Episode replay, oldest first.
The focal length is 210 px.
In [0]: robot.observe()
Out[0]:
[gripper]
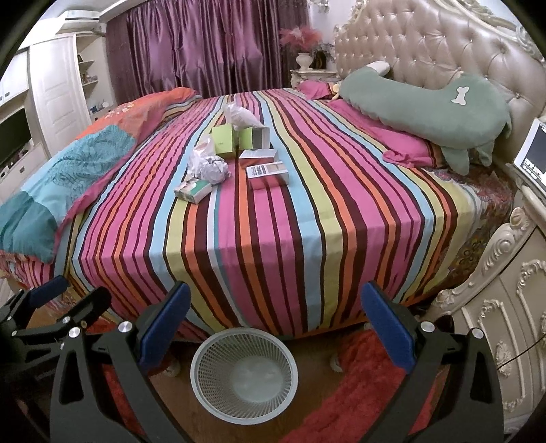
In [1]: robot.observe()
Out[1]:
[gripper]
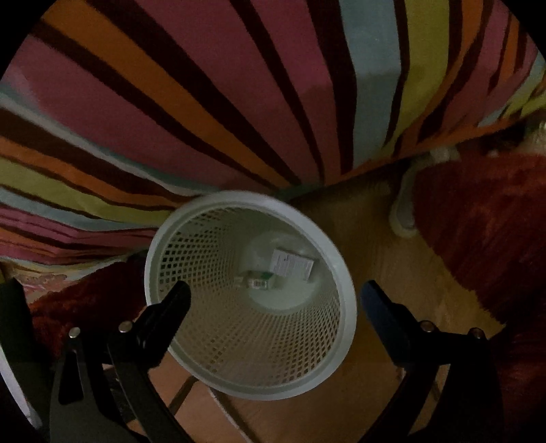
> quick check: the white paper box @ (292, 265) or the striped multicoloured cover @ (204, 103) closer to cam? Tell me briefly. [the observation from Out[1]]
It looks like the striped multicoloured cover is nearer.
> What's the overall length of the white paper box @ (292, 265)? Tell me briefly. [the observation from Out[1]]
Roughly 8.1 centimeters.
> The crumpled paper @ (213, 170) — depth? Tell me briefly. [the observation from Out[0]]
Approximately 40.1 centimeters.
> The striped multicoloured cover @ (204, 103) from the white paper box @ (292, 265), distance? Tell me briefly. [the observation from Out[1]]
Close to 34.1 centimeters.
